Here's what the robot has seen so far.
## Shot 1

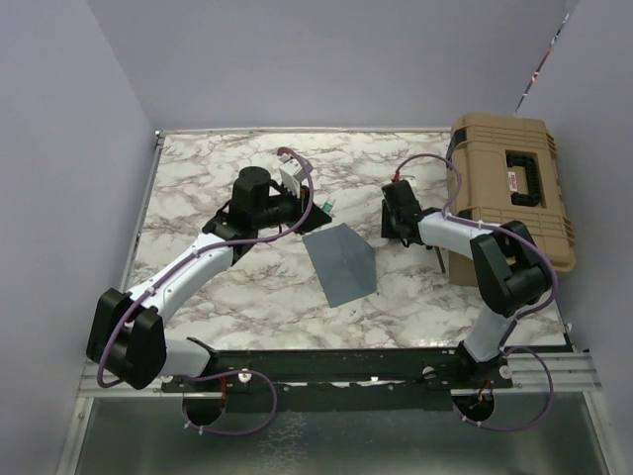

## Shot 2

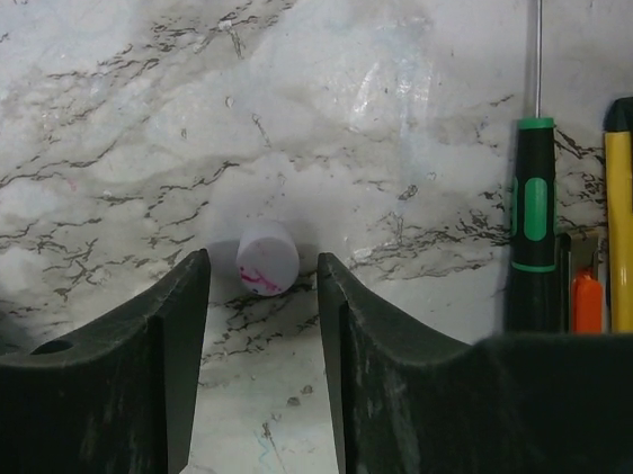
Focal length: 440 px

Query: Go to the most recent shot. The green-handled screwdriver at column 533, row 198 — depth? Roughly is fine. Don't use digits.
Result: One hundred forty-five millimetres
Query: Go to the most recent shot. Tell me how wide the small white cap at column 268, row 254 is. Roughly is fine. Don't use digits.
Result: Nineteen millimetres
